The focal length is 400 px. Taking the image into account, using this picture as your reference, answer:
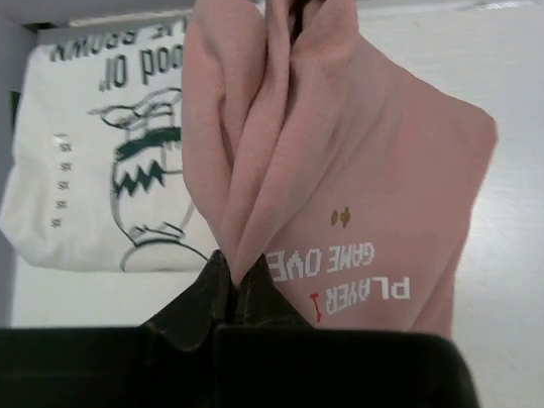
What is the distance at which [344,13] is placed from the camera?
13.1 cm

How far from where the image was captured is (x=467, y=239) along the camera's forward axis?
288 mm

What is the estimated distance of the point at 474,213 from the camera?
0.289 meters

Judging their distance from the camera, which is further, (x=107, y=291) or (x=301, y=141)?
(x=107, y=291)

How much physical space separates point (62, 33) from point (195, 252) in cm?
28.6

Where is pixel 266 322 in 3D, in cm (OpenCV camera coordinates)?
(-0.1, 2.4, 8.1)

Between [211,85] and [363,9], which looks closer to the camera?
[211,85]

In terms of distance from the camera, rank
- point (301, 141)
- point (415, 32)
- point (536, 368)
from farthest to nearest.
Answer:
point (415, 32), point (536, 368), point (301, 141)

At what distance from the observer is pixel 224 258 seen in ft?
0.430

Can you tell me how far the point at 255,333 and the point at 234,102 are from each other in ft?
0.342

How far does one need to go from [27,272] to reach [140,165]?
0.576ft

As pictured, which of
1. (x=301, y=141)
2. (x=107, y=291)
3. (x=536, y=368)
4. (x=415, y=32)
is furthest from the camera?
(x=107, y=291)

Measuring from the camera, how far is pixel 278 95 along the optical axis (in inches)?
5.05

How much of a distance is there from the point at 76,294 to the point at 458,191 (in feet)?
1.110

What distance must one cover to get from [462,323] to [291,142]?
0.754 ft

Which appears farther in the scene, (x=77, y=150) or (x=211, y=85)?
(x=77, y=150)

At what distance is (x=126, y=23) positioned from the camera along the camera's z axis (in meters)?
0.380

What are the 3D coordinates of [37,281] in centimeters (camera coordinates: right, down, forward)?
(-22.9, 7.6, 37.4)

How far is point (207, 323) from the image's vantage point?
0.263 ft

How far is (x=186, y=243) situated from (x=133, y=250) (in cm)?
4.8

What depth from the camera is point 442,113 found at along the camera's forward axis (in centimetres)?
29.1

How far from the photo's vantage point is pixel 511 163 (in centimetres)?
28.8

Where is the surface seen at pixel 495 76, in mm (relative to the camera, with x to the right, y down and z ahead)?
(163, -93, 298)
